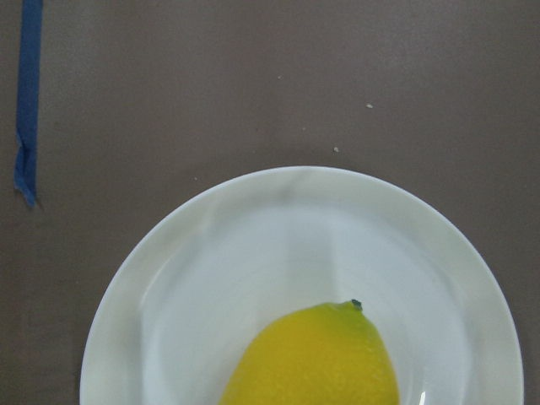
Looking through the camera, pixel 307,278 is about 18 centimeters away.
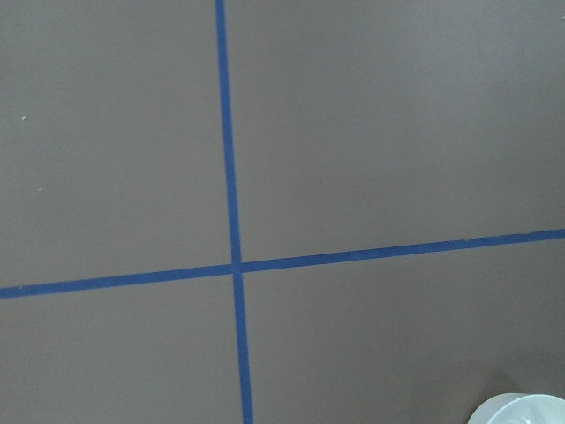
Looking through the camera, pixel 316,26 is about 44 centimeters away.
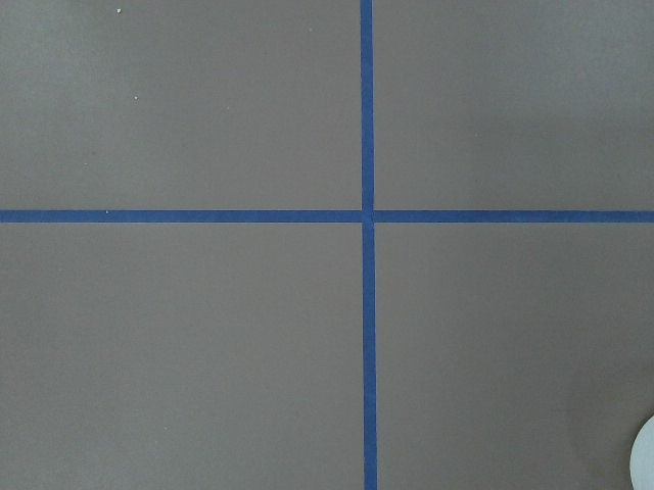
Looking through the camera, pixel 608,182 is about 38 centimeters away.
